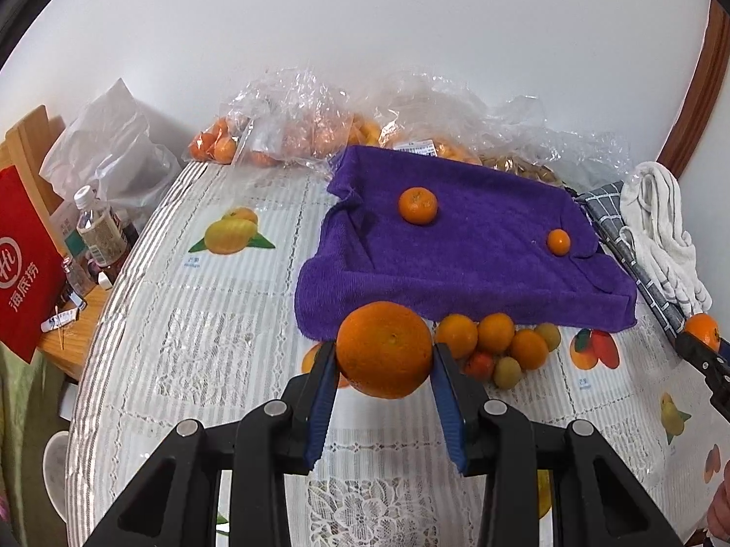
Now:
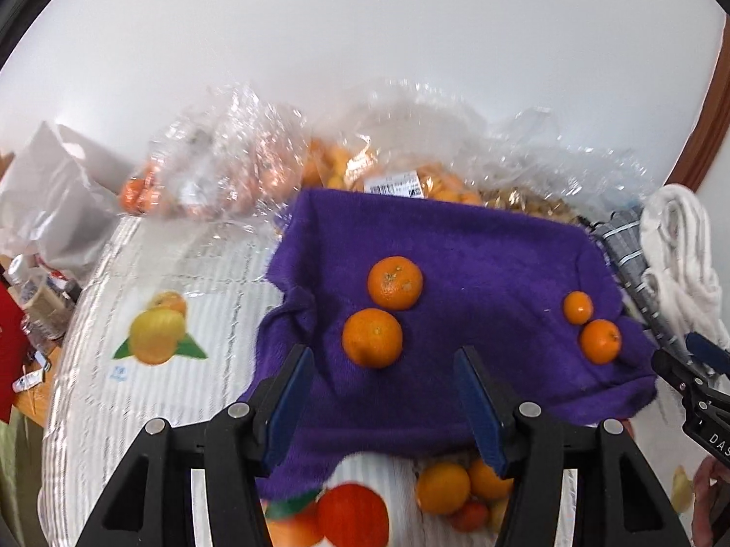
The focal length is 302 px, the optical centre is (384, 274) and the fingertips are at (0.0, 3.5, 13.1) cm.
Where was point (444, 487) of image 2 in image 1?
[458, 329]
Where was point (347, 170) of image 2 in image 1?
[382, 134]
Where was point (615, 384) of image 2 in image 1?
[592, 297]
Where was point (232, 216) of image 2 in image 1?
[293, 160]
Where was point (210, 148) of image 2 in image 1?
[275, 112]
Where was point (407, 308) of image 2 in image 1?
[426, 223]
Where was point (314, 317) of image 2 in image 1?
[362, 218]
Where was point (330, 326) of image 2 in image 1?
[371, 230]
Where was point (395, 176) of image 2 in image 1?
[416, 142]
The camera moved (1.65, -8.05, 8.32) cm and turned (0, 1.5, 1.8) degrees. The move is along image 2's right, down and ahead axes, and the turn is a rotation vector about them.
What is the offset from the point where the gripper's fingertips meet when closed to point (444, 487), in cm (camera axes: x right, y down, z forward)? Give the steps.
In image 1: (458, 329)
Lens distortion: too large to triangulate
Depth by eye ≈ 13.5 cm
Right of the camera ≈ 3.3 cm
Down from the camera ≈ 11.8 cm
Offset = (right, down, depth) - fingertips = (3.3, 11.8, 13.5) - (0.0, 3.5, 13.1) = (3.3, 8.3, 0.4) cm
If I closed now, would that point be between the fingertips? no
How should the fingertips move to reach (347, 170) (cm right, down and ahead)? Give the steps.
In image 1: (382, 134)
Lens distortion: too large to triangulate
Depth by eye ≈ 28.0 cm
Right of the camera ≈ -3.5 cm
Down from the camera ≈ -10.1 cm
Offset = (right, down, depth) - fingertips = (-3.5, -10.1, 28.0) - (0.0, 3.5, 13.1) = (-3.5, -13.6, 14.9) cm
If I closed now, would that point be between the fingertips? no
